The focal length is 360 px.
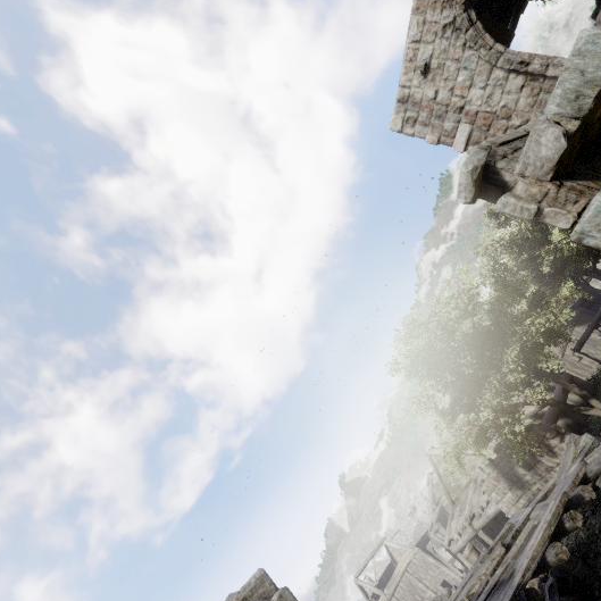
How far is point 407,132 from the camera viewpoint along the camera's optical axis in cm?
1107

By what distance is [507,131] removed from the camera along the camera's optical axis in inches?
363

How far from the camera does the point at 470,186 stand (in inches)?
177

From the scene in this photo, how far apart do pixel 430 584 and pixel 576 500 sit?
32.5m

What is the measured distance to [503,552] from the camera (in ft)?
24.5

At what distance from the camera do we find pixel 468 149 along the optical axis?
1000 centimetres

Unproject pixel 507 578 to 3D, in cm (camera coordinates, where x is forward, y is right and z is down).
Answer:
(634, 393, 528)

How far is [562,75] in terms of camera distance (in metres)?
3.94

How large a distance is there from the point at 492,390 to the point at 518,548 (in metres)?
4.68

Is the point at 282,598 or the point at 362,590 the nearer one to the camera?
the point at 282,598

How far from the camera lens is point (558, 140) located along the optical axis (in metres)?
4.04

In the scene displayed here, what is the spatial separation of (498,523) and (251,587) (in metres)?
22.8

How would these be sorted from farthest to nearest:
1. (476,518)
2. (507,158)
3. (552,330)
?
1. (476,518)
2. (552,330)
3. (507,158)

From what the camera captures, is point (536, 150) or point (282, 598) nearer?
point (282, 598)

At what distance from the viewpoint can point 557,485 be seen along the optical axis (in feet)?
27.2

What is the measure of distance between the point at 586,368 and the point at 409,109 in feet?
67.2

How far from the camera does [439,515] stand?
3910 cm

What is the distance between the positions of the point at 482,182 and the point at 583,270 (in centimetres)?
2461

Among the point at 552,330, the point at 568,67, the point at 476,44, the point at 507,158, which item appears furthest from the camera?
the point at 552,330

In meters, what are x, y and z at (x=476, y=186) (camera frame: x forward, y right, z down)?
(4.46, 2.19, -1.38)

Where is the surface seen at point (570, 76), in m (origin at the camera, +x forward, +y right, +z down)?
(3.89, 2.91, -2.38)

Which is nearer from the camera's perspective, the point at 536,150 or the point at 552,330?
the point at 536,150

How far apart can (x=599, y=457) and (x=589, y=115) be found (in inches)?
290
